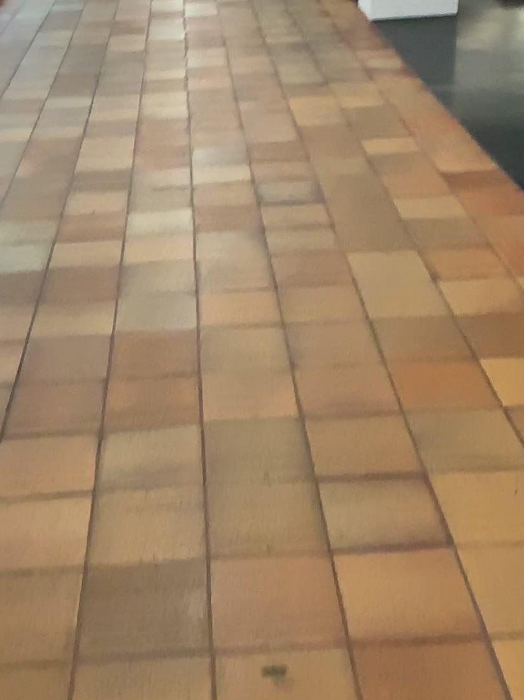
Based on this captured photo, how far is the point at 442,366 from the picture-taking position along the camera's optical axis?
280cm

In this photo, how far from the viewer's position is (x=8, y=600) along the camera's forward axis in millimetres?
2037

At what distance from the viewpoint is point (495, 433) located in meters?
2.51

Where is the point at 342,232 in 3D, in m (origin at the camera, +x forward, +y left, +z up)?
(3.58, -0.29, 0.42)

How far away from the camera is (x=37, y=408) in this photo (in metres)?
2.65

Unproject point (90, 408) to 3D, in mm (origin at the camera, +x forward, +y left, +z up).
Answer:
(2635, 446, -152)

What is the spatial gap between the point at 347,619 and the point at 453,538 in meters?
0.32

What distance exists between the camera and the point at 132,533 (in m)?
2.20

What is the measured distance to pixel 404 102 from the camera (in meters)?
4.75

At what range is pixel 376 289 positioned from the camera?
3.20 metres

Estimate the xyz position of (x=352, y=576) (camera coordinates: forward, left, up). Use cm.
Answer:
(207, -18, -45)

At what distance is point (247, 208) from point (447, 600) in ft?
6.81

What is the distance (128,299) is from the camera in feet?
10.4

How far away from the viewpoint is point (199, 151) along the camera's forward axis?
430cm

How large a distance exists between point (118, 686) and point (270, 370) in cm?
111
